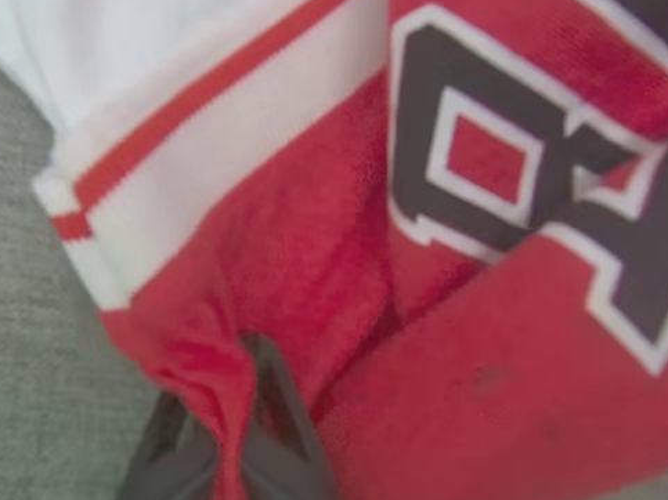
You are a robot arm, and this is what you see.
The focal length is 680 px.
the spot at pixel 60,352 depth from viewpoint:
10.1cm
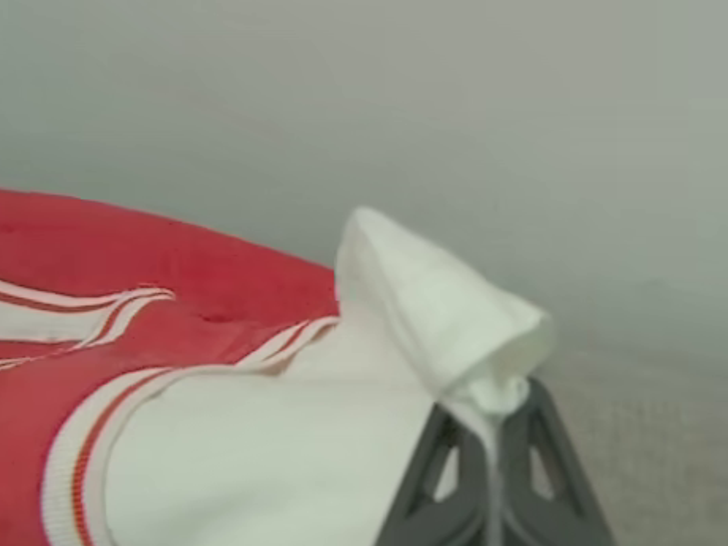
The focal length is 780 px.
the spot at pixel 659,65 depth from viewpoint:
34.7cm
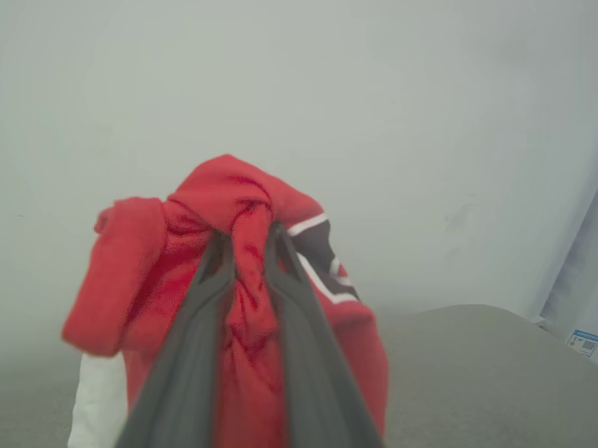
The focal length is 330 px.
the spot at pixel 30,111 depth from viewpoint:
38.7cm
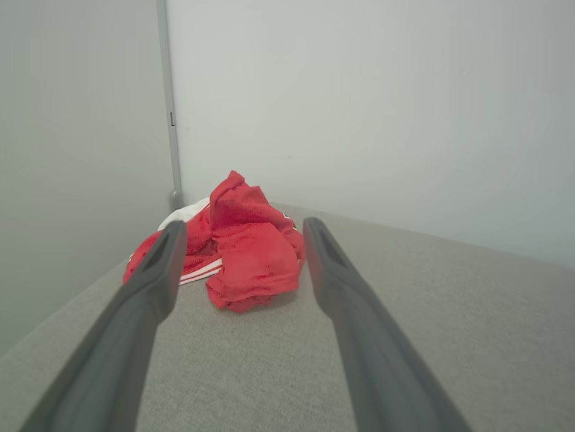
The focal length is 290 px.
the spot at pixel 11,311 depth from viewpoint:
48.3cm
